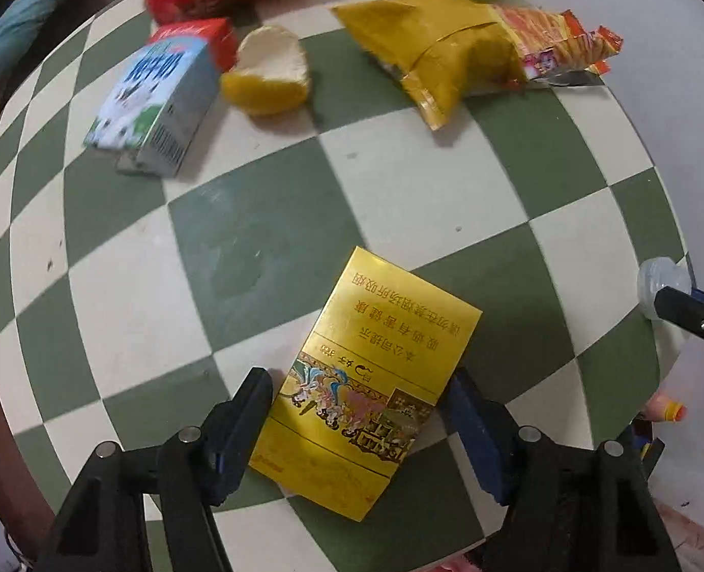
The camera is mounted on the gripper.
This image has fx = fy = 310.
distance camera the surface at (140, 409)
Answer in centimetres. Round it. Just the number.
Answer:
12
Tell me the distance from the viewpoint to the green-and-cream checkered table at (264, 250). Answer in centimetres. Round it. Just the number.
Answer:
13
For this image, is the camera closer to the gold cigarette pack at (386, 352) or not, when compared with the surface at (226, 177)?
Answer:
yes
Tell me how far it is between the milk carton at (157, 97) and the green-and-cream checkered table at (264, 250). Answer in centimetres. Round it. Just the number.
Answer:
9
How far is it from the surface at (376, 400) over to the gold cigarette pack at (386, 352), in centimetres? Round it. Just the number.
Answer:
2
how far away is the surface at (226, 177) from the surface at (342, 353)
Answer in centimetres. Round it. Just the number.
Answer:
9
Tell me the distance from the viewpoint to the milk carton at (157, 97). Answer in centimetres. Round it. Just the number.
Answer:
10
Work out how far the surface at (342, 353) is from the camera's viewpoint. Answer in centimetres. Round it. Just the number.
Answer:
11
